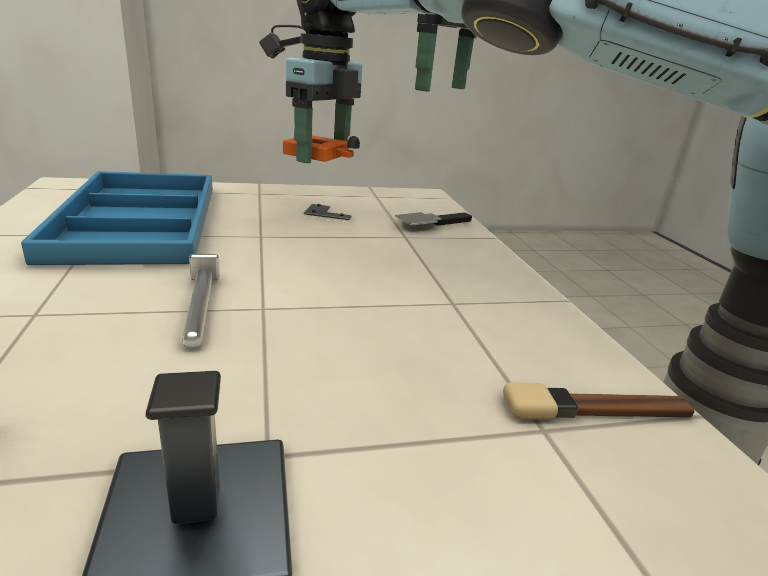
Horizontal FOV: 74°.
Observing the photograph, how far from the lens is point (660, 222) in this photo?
3596 millimetres

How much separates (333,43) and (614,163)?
10.242 feet

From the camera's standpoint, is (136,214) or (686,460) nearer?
(686,460)

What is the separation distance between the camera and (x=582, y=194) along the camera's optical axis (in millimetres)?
3365

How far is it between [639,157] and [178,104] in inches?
110.81

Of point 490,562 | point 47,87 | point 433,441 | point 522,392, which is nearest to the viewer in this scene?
point 490,562

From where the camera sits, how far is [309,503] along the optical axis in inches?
11.93

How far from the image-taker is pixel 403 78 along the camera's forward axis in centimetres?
278.9

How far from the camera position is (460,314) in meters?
0.534

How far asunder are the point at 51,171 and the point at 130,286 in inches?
81.07

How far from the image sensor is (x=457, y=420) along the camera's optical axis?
382 millimetres

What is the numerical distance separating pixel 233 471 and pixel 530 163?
3.171 meters

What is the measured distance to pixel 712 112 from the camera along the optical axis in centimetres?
317.0

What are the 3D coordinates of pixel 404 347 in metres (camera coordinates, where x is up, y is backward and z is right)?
(-0.054, -0.467, 0.019)

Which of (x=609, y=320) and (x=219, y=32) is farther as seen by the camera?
(x=219, y=32)

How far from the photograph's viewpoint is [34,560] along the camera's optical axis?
25.7 centimetres

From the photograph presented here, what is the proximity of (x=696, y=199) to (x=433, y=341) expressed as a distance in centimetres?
349.4

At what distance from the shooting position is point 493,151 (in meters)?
3.093

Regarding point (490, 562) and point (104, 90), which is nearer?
point (490, 562)

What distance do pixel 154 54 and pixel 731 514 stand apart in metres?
2.842

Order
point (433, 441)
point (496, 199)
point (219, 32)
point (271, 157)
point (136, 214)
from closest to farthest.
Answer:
point (433, 441) → point (136, 214) → point (219, 32) → point (271, 157) → point (496, 199)

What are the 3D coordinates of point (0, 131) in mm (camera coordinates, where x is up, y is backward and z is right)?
(630, -2056, -1544)

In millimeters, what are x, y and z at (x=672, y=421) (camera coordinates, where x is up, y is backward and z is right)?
(-106, -405, 229)
